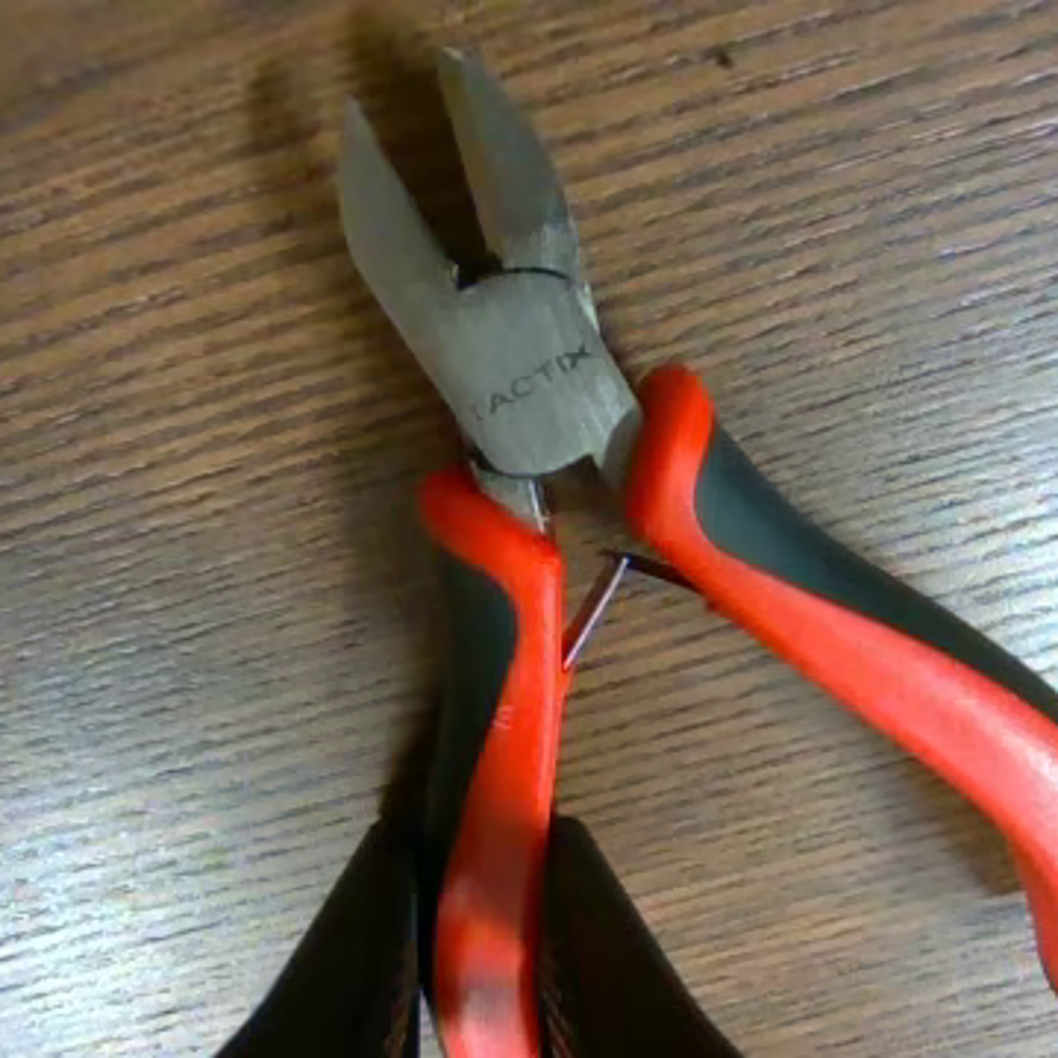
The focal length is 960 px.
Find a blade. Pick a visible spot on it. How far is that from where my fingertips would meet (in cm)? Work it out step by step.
Where the fingertips would meet: at (477, 868), depth ≈ 9.5 cm
Blade: at (521, 204), depth ≈ 7.1 cm
Forward = object depth − fingertip depth = 7.1 − 9.5 = -2.4 cm
Right of the fingertips ≈ 0.4 cm
Down from the fingertips ≈ -5.8 cm
Total distance = √(forward² + right² + down²) = √((-2.4)² + 0.4² + (-5.8)²) = 6.3 cm
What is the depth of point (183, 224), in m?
0.075
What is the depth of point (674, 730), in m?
0.093
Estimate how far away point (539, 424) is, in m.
0.075
